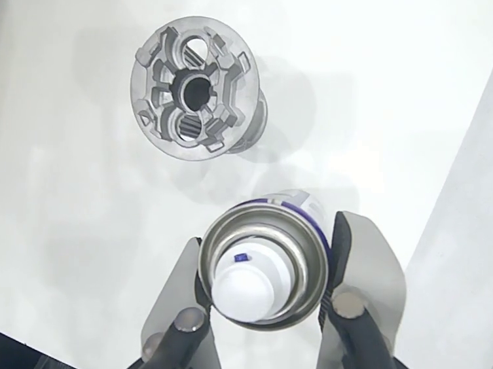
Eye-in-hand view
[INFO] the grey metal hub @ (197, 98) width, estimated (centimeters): 5.5
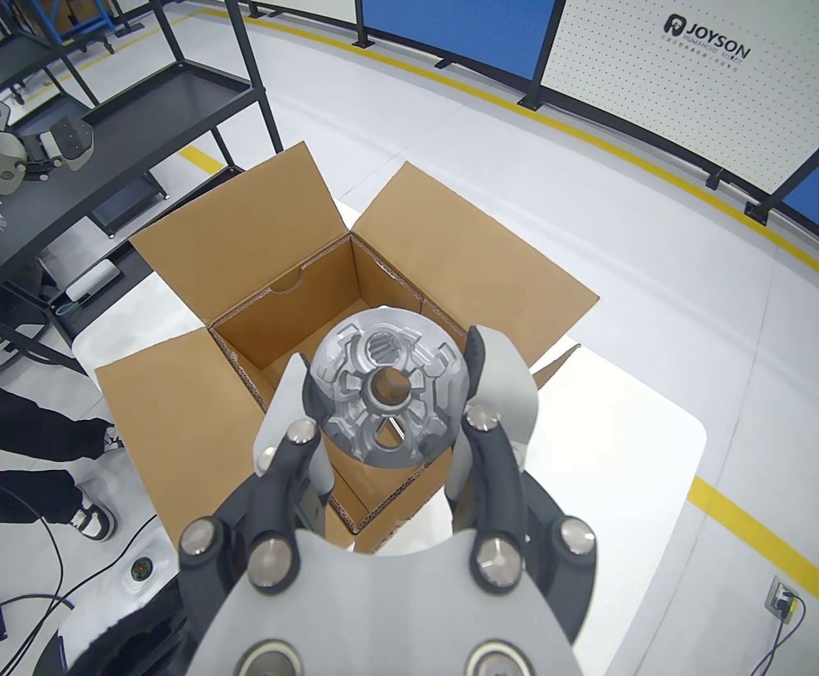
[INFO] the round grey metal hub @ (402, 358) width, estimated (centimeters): 5.1
